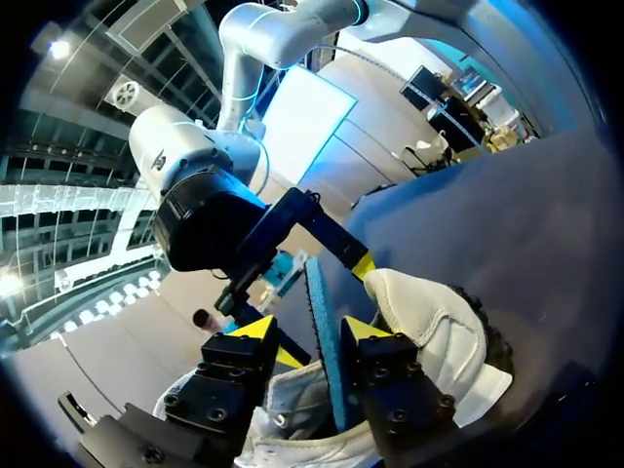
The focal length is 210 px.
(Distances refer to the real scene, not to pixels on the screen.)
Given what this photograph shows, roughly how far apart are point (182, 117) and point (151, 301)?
253.8 centimetres

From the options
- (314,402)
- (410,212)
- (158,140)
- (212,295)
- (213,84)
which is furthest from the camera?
(213,84)

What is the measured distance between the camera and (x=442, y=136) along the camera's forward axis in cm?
142.1

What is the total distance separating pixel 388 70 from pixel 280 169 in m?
1.834

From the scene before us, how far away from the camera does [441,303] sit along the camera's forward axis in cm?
8.4

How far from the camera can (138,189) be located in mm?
3692

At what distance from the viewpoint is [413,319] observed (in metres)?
0.085

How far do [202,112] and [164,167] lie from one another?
19.562 feet

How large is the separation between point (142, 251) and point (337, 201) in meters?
6.477

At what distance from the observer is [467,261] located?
0.588 feet

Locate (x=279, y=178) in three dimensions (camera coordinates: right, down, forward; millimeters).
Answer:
(-348, -666, 2218)

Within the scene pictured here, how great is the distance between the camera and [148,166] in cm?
16.4

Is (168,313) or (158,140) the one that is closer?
(158,140)

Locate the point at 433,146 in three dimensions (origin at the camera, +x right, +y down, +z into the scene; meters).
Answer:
(1.121, -0.840, 1.506)

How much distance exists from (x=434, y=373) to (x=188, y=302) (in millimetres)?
2686

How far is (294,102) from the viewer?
4.972ft

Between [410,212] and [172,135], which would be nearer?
[172,135]

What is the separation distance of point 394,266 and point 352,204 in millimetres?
1857

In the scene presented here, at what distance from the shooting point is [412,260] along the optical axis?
0.285m

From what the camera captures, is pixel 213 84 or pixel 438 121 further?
pixel 213 84

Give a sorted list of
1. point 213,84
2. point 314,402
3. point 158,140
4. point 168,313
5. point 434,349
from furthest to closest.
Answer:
point 213,84 → point 168,313 → point 158,140 → point 314,402 → point 434,349

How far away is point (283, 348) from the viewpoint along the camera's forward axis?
0.157m

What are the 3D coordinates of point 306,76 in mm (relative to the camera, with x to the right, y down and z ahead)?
(-32, -1335, 1314)
